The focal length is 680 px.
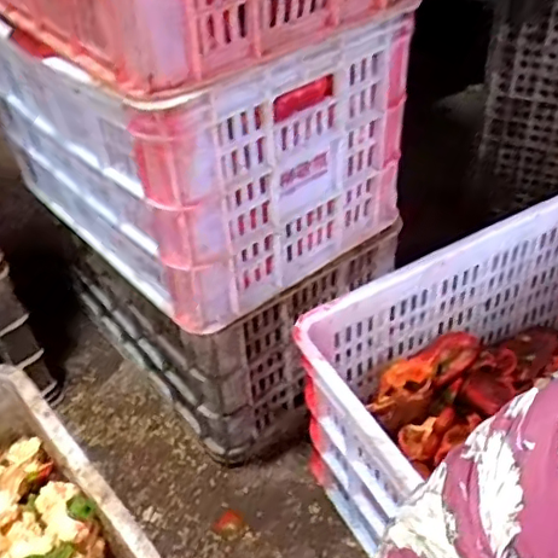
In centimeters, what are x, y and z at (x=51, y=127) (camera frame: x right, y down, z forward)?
(-26.3, -17.5, 77.7)

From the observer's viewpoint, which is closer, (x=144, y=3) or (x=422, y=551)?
(x=422, y=551)

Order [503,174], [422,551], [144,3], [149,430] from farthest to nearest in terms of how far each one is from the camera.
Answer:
[503,174], [149,430], [144,3], [422,551]

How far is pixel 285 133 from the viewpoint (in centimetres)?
69.8

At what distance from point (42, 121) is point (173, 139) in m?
0.263

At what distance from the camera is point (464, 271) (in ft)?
2.915

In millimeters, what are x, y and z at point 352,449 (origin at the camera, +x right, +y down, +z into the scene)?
(83, 195, 768)

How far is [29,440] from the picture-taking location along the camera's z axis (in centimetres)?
77.9

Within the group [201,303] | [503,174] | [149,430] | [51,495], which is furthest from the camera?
[503,174]

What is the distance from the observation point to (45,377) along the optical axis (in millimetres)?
1064

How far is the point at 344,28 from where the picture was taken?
70.1 cm

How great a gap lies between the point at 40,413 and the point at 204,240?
24.9cm

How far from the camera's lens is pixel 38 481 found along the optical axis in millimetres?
737

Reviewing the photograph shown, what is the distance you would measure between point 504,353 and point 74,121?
2.098 ft

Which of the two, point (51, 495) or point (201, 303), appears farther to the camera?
point (201, 303)

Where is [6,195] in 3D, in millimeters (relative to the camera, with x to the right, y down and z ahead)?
(-529, -163, 1300)

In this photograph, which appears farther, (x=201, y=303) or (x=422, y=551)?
(x=201, y=303)

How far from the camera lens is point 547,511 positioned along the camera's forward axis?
250 millimetres

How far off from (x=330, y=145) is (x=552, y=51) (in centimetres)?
53.3

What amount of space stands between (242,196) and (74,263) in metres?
0.542

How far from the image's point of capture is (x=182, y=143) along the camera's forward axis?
2.035 feet

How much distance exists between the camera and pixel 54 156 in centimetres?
82.3

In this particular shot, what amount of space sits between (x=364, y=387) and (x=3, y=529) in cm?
47.4
